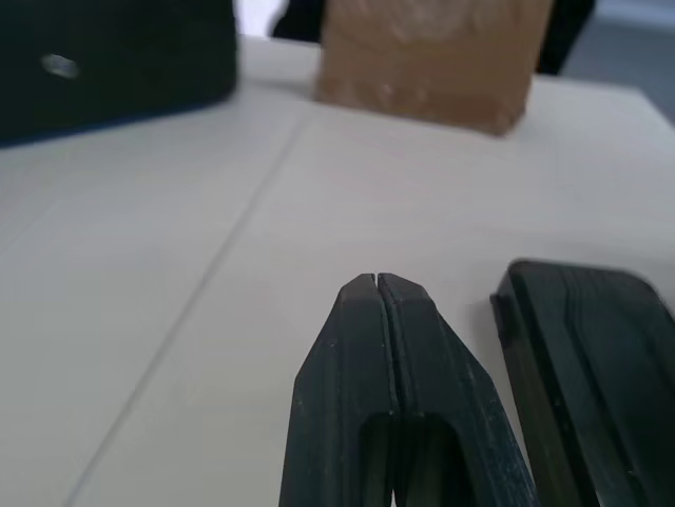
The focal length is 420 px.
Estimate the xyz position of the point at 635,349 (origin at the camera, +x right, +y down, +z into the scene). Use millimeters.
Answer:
(130, 41, 180)

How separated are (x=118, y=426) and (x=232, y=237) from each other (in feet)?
0.39

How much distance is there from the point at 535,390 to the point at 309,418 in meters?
0.14

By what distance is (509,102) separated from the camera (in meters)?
0.40

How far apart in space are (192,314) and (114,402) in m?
0.05

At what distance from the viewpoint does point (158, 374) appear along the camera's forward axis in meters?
0.18

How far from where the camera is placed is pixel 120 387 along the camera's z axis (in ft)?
0.58

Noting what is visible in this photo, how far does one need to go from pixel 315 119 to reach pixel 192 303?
232 millimetres

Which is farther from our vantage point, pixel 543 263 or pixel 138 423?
pixel 543 263

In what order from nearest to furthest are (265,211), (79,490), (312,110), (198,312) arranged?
(79,490) < (198,312) < (265,211) < (312,110)

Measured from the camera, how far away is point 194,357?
0.19 metres

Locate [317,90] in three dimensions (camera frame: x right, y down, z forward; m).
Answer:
(-0.020, -0.171, 0.428)

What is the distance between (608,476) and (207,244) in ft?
0.70

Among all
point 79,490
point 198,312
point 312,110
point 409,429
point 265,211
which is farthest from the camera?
point 312,110

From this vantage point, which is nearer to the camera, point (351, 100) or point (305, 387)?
point (305, 387)

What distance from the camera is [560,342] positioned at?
180 mm

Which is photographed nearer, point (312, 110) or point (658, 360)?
point (658, 360)

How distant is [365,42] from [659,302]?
1.086ft

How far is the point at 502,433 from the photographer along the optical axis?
0.06m

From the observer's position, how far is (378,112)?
16.81 inches

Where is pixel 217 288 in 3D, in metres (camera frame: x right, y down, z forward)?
(-0.063, 0.017, 0.219)

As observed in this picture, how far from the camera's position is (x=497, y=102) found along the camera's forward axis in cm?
40.5

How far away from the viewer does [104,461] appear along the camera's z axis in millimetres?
155
